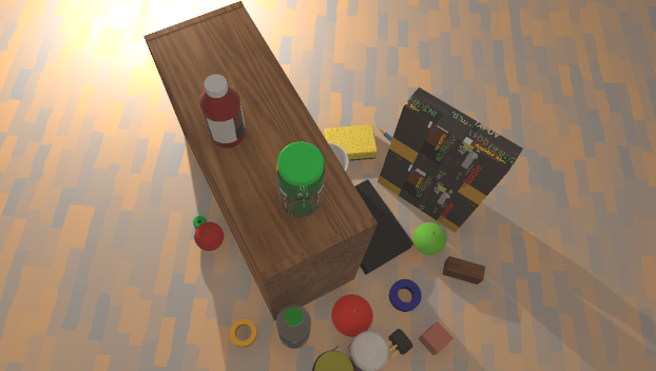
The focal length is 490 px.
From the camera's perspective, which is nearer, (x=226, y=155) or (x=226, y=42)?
(x=226, y=155)

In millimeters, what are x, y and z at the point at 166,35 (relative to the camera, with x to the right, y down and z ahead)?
(-281, -260, 844)

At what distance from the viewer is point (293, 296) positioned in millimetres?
863

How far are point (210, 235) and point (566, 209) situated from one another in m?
0.782

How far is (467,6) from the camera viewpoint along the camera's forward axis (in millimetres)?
1354

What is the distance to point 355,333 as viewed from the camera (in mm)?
918

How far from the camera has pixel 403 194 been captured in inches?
42.61

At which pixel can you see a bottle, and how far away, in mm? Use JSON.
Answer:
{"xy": [293, 326], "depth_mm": 797}

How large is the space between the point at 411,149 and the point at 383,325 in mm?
355

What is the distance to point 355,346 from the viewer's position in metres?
0.842

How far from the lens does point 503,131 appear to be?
1.190 m

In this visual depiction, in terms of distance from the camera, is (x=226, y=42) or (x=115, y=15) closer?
(x=226, y=42)

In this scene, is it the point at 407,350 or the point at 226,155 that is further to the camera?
the point at 407,350

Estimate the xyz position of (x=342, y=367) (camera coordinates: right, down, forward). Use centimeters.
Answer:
(2.4, 30.6, 82.1)

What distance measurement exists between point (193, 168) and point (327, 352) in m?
0.521

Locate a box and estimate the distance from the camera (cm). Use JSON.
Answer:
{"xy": [444, 159], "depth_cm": 88.7}

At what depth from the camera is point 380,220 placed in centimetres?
103.9

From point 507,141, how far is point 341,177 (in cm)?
29.2

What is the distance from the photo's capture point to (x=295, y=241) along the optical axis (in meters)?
0.699
